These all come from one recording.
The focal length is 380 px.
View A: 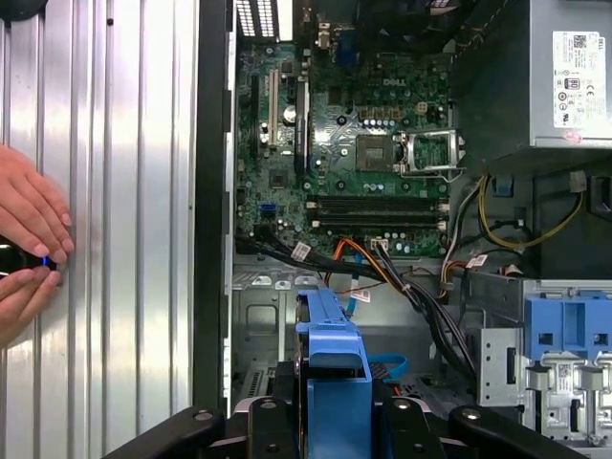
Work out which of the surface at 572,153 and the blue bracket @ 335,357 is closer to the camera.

The blue bracket @ 335,357.

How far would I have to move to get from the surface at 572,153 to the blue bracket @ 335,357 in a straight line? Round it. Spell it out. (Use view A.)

Twelve inches.

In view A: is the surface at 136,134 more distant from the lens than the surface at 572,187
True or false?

True.

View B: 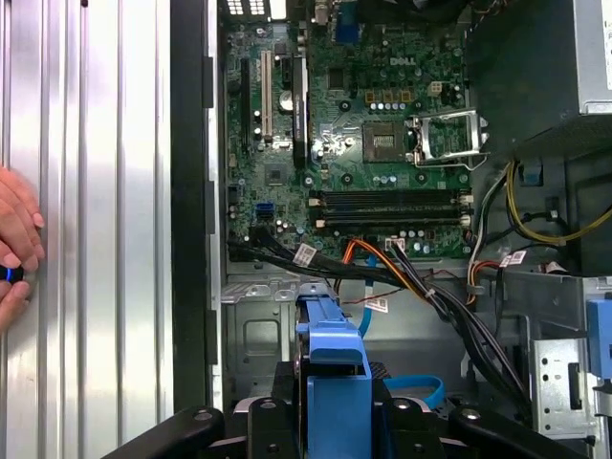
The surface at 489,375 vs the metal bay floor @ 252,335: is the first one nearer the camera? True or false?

True.

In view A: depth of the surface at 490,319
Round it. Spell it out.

Thirteen inches.

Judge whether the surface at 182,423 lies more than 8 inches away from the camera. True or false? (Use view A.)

False.

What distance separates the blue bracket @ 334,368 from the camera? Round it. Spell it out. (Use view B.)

Five inches.

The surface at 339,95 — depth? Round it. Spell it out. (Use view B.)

Fifteen inches.

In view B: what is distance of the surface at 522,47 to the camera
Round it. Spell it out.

Twelve inches.

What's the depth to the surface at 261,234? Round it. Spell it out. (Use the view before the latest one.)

Fifteen inches.

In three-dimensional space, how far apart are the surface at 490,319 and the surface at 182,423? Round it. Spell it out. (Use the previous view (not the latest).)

Twelve inches.

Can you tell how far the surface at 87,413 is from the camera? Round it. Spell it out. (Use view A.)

Seventeen inches.

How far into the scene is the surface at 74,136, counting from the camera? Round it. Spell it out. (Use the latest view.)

Sixteen inches.

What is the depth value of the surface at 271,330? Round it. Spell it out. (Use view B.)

Fifteen inches.

